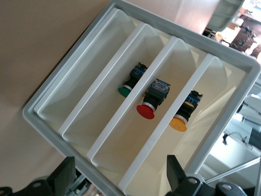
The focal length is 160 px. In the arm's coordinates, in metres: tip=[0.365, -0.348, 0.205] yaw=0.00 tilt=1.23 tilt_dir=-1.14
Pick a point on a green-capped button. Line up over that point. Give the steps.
Green-capped button: at (123, 91)
Where the gripper would land: (10, 59)
Gap right in the image ≈ 0.116 m
Gap up in the image ≈ -0.135 m
Image right, in the arm's axes = (cos(yaw), sin(yaw)) = (cos(0.00), sin(0.00)) = (1.000, 0.000)
Image up, in the arm's axes = (-sin(yaw), cos(yaw)) = (0.000, 1.000)
Move = gap right * image right + gap up * image up = 0.116 * (1.000, 0.000) + (-0.135) * (0.000, 1.000) = (0.116, -0.135) m
Target = tip + move = (0.365, -0.348) + (0.116, -0.135) = (0.481, -0.483) m
Length of the move = sqrt(0.116^2 + (-0.135)^2) = 0.178 m
Lined up before moving (within 0.02 m)? 0.178 >= 0.02, so no
